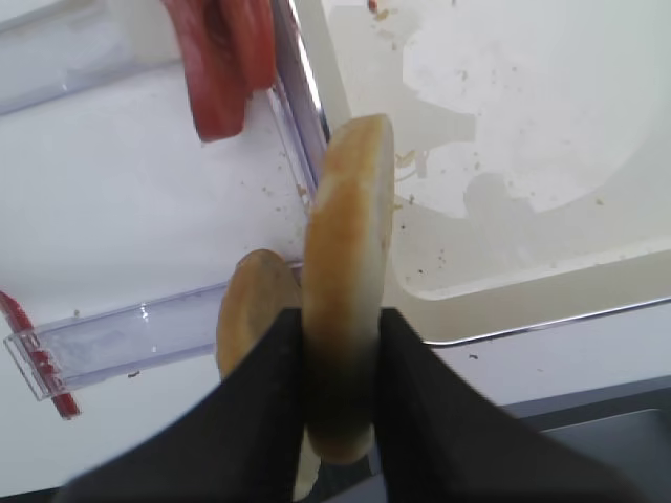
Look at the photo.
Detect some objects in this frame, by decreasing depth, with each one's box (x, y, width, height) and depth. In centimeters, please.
- clear plastic container: [0, 0, 325, 399], 24.3 cm
- clear plastic container: [307, 0, 364, 341], 21.5 cm

